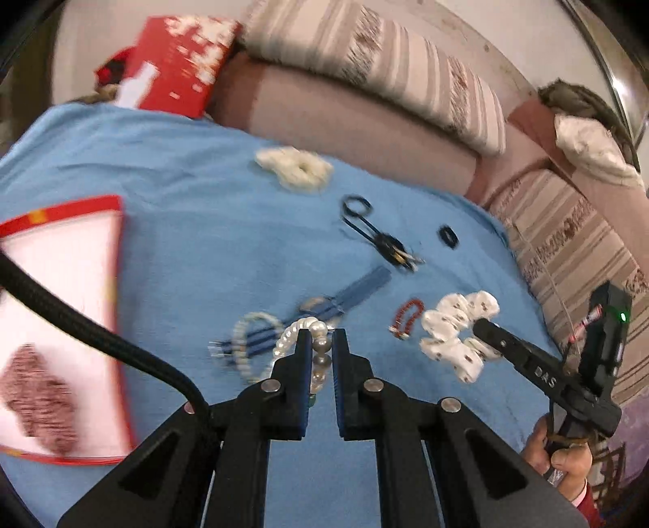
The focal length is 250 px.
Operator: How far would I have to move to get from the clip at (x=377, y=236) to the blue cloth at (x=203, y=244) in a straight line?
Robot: 9.6in
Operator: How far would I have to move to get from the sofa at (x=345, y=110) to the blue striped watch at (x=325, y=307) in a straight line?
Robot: 17.8in
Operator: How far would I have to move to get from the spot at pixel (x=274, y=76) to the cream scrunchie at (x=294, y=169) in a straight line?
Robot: 10.7in
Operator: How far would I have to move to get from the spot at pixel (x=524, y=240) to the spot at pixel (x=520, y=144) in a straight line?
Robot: 14.1in
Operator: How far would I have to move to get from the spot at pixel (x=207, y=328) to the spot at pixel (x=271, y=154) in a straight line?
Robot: 11.1in
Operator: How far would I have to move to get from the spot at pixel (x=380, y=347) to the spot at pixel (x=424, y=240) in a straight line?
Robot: 10.0in
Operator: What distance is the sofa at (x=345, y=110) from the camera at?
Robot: 18.6in
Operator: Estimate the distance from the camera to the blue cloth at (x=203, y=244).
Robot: 9.8in
